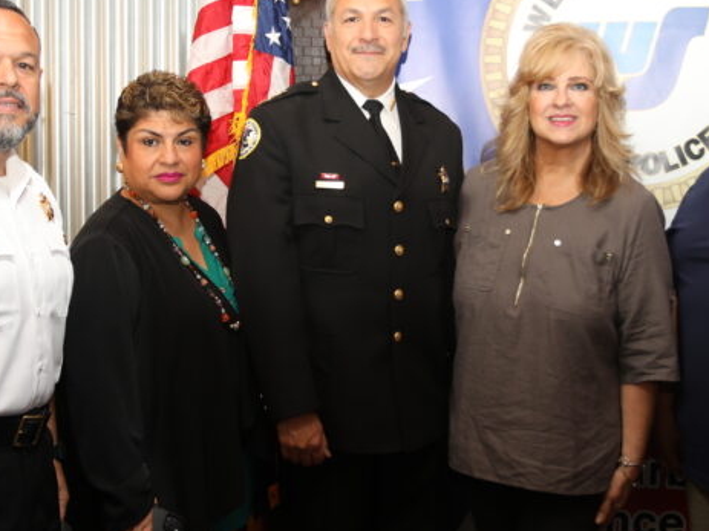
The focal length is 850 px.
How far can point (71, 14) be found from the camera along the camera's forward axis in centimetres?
297

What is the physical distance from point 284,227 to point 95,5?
1369mm

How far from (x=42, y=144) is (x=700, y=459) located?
233 centimetres

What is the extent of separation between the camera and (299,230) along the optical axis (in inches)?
86.0

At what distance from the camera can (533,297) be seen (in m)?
2.03

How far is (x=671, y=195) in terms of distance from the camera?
9.70 feet

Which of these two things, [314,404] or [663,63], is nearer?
[314,404]

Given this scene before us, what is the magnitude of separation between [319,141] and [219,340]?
58 cm

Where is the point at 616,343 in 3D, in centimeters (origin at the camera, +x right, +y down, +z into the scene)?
(64, 19, 205)

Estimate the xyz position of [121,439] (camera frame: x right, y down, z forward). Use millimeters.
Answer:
(-494, 370, 1822)

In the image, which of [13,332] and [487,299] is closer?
[13,332]

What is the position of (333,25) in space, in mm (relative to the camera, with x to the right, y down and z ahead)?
(-58, -662, 2321)

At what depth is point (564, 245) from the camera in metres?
2.04

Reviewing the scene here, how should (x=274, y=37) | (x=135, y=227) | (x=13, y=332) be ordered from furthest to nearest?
(x=274, y=37) → (x=135, y=227) → (x=13, y=332)

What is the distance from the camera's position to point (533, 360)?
2034 mm

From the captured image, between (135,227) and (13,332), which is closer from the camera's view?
(13,332)

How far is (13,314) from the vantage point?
169 cm

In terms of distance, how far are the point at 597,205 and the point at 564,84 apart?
319 mm

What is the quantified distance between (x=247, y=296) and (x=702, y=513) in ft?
4.23

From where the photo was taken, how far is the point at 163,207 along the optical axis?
2153mm

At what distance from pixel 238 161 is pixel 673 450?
1428mm

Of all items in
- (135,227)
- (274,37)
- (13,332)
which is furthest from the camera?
(274,37)

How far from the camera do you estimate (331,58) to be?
235 cm
